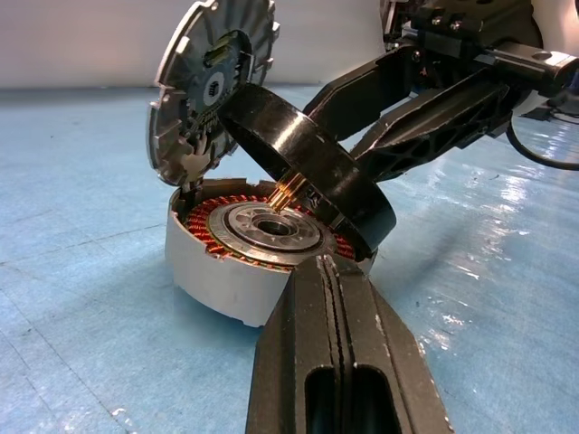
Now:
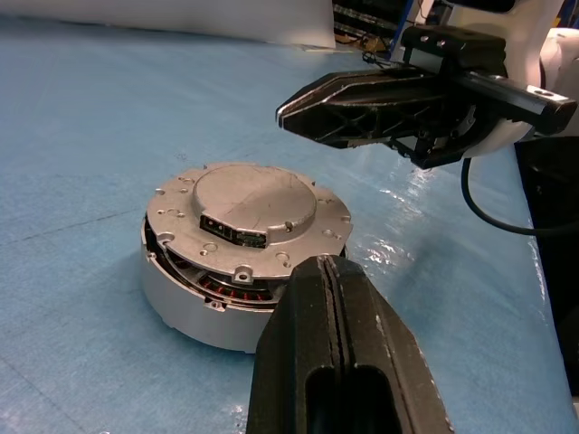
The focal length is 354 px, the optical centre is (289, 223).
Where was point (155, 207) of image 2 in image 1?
moved
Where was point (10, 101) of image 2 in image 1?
[87, 144]
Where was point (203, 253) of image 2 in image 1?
moved
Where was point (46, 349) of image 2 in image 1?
[81, 332]
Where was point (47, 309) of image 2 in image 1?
[88, 299]
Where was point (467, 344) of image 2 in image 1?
[548, 347]
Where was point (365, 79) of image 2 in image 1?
moved
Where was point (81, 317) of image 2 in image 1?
[117, 307]
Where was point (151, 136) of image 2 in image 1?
hidden
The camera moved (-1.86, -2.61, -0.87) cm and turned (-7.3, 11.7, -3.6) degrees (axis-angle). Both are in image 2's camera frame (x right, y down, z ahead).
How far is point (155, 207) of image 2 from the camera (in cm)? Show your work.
Same point in image 1: it moved, so can't triangulate
Depth: about 14.9 cm
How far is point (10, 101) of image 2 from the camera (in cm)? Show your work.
Same point in image 1: (87, 144)
Lens distortion: too large to triangulate
Depth: about 26.9 cm
